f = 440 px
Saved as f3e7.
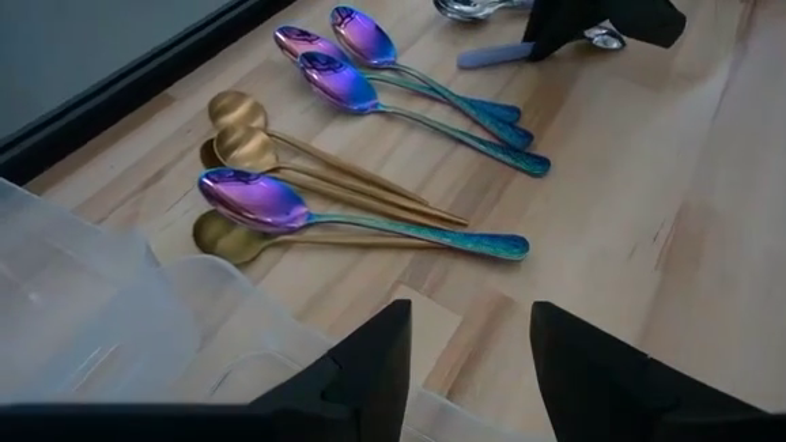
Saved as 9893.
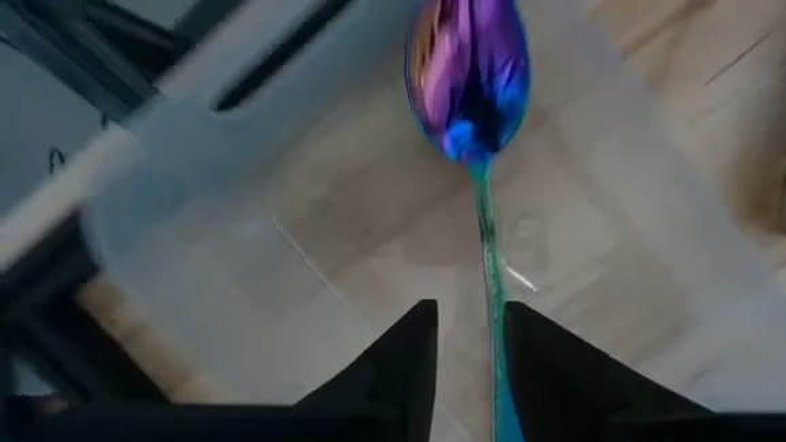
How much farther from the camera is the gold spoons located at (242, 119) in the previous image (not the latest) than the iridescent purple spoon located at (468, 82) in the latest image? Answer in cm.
17.3 cm
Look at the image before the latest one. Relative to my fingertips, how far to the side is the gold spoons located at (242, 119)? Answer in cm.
left: 15.0 cm
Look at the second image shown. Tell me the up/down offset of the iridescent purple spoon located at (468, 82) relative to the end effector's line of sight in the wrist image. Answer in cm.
up: 5.7 cm
